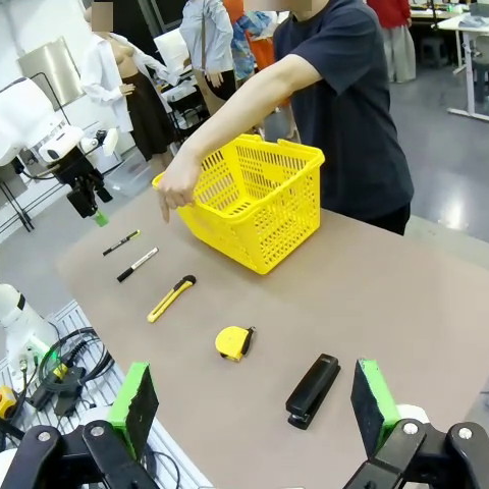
<question>Ignore everything else; how wide is the tape measure? Roughly is fine.</question>
<answer>0.06 metres</answer>
<question>Between the tape measure and the black stapler, what's closest to the camera?</question>
<answer>the black stapler</answer>
